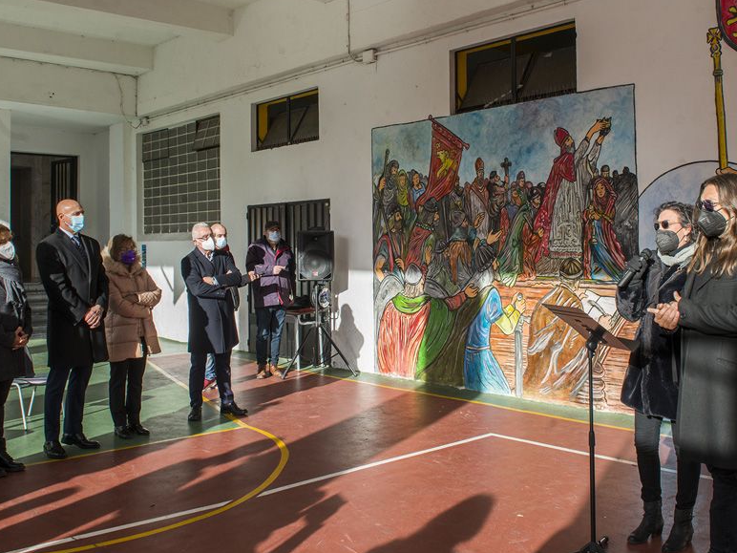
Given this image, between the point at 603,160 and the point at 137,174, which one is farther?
the point at 137,174

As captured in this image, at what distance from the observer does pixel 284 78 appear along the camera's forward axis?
10629 mm

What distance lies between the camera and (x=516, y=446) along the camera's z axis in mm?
5742

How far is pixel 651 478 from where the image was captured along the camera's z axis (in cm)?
374

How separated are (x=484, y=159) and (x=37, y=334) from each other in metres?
9.71

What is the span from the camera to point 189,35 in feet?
40.3

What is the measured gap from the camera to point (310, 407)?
7.36 meters

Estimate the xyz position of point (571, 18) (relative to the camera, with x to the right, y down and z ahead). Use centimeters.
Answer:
(194, -246, 710)

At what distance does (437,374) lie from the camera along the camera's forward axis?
856 centimetres

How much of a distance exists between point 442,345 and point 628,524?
4495 millimetres

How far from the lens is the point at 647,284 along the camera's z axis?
3682mm

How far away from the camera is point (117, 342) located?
19.6ft

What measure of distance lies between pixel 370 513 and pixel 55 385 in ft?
8.67

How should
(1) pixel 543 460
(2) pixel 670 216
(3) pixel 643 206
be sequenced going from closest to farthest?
1. (2) pixel 670 216
2. (1) pixel 543 460
3. (3) pixel 643 206

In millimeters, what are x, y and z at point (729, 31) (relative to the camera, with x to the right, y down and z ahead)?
(2897, -1967, 5899)

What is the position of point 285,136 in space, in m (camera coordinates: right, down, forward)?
(-1.17, -2.00, 10.83)

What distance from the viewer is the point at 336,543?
3903 mm

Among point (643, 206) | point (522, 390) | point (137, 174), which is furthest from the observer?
point (137, 174)

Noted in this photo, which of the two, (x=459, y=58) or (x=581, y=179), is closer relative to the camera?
(x=581, y=179)

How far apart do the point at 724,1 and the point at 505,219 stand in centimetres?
281

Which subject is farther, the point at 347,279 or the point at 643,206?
the point at 347,279

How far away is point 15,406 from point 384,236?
4.31 meters

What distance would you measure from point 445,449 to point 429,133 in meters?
4.02
